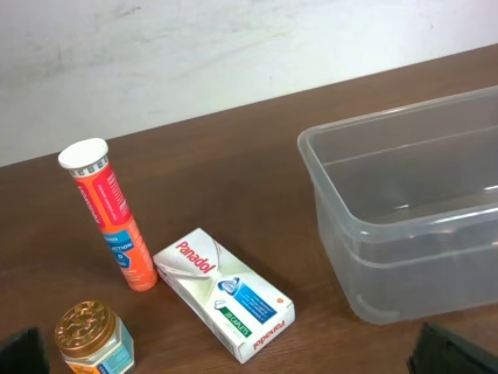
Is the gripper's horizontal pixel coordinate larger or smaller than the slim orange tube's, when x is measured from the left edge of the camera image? Larger.
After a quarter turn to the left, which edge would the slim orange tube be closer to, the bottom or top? Bottom.
